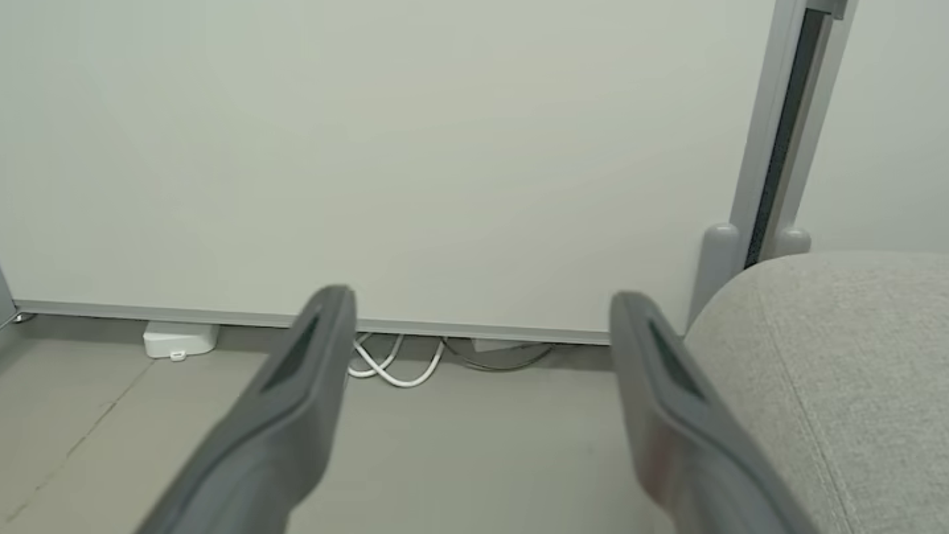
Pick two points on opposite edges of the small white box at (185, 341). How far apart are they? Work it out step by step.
True span ≈ 9.7 cm
Opposite edges: (143, 339), (214, 343)
Apparent span = √((214 - 143)² + (343 - 339)²) = 71 px
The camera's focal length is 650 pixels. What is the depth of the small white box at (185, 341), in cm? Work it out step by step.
Distance from the camera = focal length · true span / apparent span = 650 · 9.7 / 71 = 88.8 cm
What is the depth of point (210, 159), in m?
0.76
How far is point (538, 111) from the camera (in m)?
0.70
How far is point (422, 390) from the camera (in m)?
0.85
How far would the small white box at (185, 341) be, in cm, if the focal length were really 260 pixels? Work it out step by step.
Distance from the camera = focal length · true span / apparent span = 260 · 9.7 / 71 = 35.5 cm
